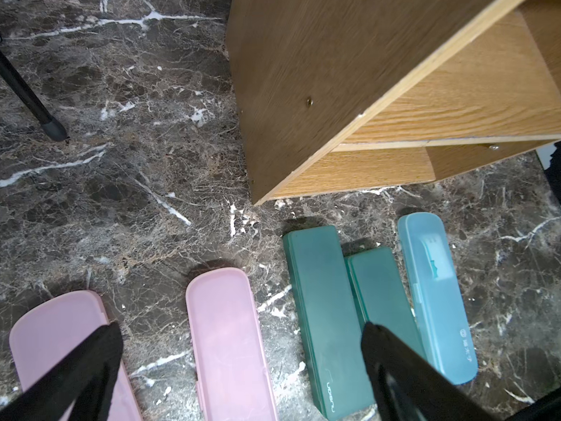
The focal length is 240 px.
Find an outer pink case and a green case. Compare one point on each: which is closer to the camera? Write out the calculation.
Outer pink case: at (234, 381), depth: about 25.2 cm
Green case: at (329, 323), depth: about 28.3 cm
Compare the depths: 25.2 < 28.3
Answer: outer pink case
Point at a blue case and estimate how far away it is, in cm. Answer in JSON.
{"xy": [434, 285], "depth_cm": 34.1}
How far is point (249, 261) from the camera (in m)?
0.304
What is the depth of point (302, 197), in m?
0.346
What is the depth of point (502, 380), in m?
0.354
